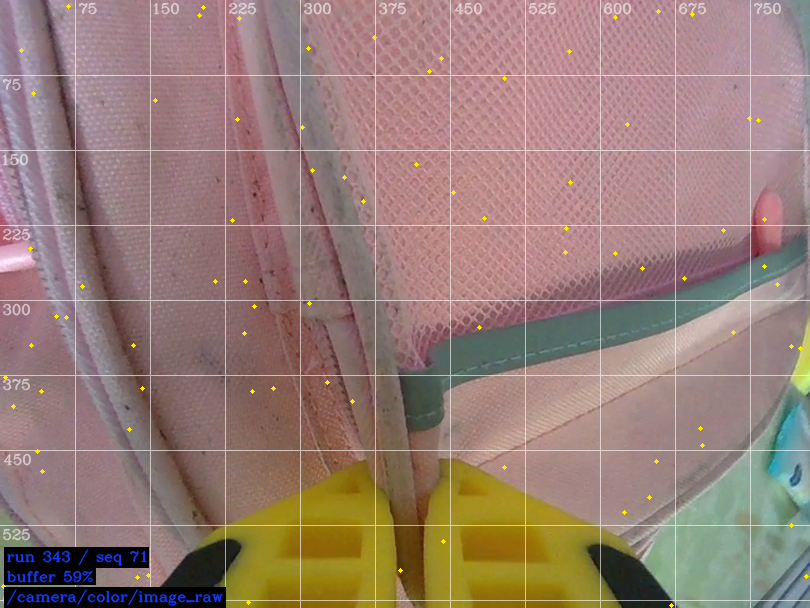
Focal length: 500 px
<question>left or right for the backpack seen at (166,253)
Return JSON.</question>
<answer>{"result": "left"}</answer>
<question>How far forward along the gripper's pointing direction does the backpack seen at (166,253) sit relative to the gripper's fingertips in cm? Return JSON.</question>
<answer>{"result_cm": 0.6}</answer>
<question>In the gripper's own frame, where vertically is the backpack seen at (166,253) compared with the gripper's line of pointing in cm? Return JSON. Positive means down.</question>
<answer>{"down_cm": -4.0}</answer>
